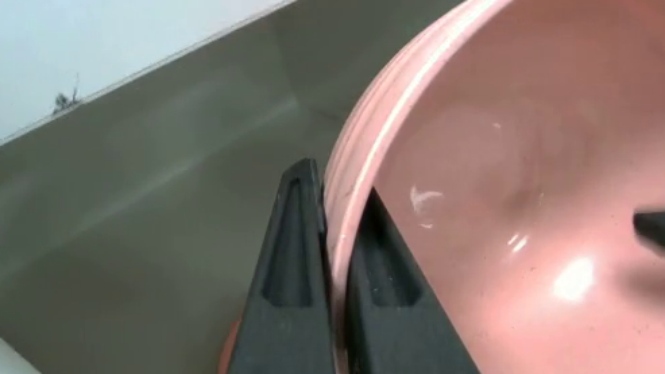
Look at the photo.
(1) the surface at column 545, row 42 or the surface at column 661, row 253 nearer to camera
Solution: The surface at column 545, row 42.
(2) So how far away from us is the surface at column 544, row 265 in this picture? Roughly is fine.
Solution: 163 millimeters.
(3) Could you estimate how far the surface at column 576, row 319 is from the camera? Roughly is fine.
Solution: 159 millimeters.
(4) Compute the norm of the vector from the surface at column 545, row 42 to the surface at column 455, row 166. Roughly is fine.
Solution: 42 millimeters.
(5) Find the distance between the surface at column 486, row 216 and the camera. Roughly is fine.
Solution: 156 millimeters.
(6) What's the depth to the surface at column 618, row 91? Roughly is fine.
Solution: 142 millimeters.
